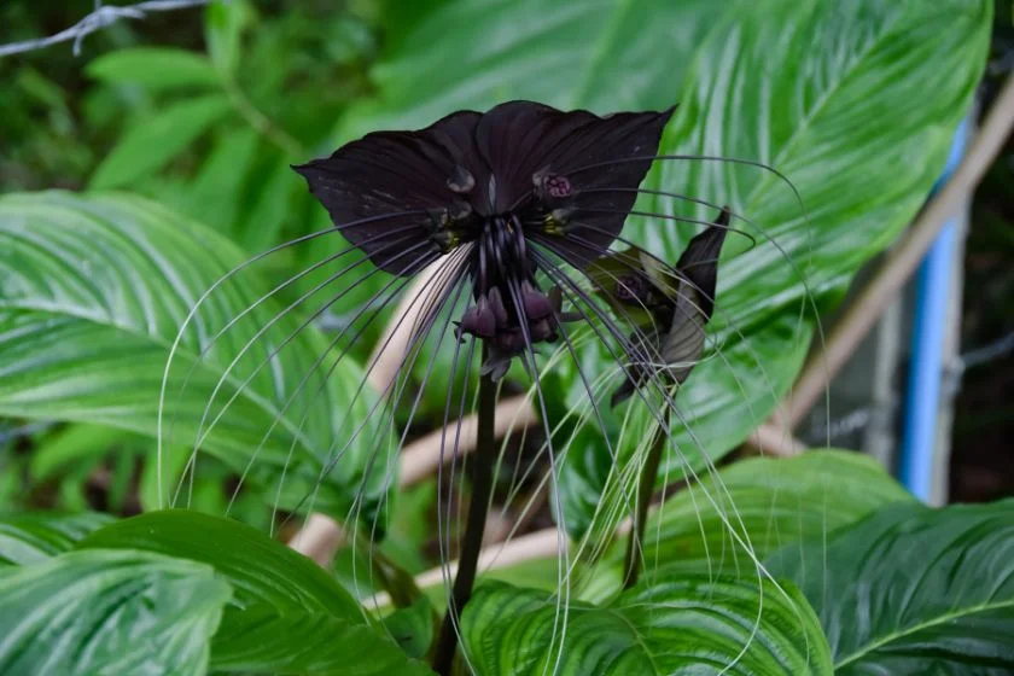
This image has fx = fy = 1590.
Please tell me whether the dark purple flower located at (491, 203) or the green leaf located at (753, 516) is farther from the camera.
The green leaf.

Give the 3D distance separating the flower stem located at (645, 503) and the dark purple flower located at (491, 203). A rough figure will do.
~20 cm.

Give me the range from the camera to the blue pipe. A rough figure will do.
~128 cm.

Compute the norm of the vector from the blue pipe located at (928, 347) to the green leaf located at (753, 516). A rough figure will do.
~44 cm.

